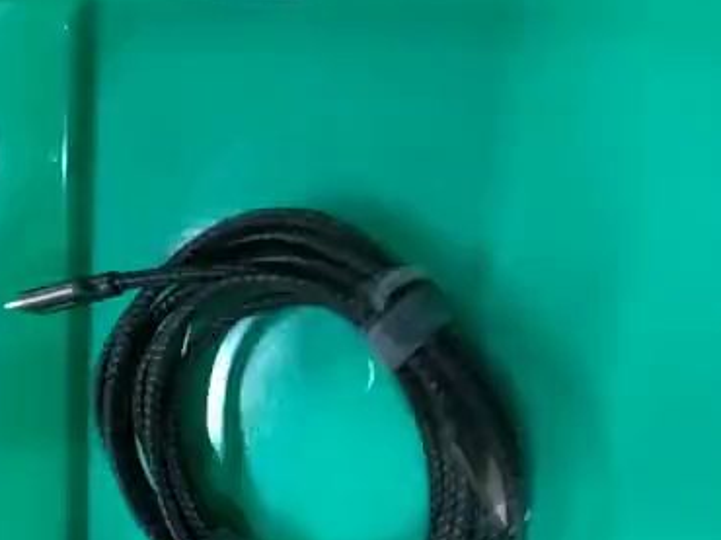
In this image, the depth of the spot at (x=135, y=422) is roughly 0.247 m.
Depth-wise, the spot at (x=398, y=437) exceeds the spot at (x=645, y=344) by 0.034 m.
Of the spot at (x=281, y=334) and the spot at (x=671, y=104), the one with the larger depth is the spot at (x=281, y=334).
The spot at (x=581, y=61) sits 0.187 m from the camera.
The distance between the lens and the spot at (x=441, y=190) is 0.207 m.
